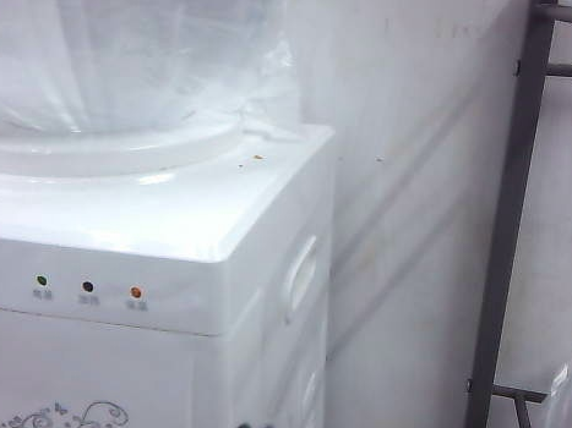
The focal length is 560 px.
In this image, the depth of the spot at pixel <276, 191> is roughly 32.3 centimetres.
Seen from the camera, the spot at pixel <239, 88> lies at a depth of 35.6 centimetres.
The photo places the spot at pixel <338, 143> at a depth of 52.6 centimetres.
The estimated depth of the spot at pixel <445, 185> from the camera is 50.7 centimetres.
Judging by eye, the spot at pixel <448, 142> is 49.3 centimetres from the camera.
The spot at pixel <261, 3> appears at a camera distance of 33.6 centimetres.
